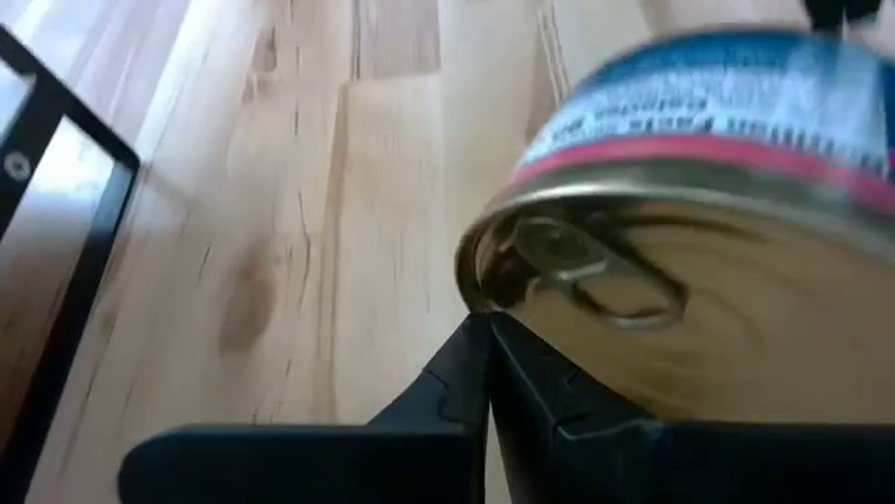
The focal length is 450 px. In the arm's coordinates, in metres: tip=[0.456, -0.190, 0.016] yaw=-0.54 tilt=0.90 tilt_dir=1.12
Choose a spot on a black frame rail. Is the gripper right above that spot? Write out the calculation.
Black frame rail: pixel (51, 104)
Where the gripper would land: (495, 362)
Error right in the image ≈ -0.141 m
Error up in the image ≈ 0.080 m
Image right, in the arm's axes = (cos(yaw), sin(yaw)) = (cos(-0.54), sin(-0.54)) = (0.858, -0.514)
Image up, in the arm's axes = (-sin(yaw), cos(yaw)) = (0.514, 0.858)
Move = error right · image right + error up · image up = -0.141 · (0.858, -0.514) + 0.080 · (0.514, 0.858) = (-0.080, 0.141) m
New position = tip + move = (0.456, -0.190) + (-0.080, 0.141) = (0.376, -0.049) m
Distance to move = √((-0.080)² + 0.141²) = 0.162 m
Lined up (within 0.02 m)? 0.162 ≥ 0.02, so no
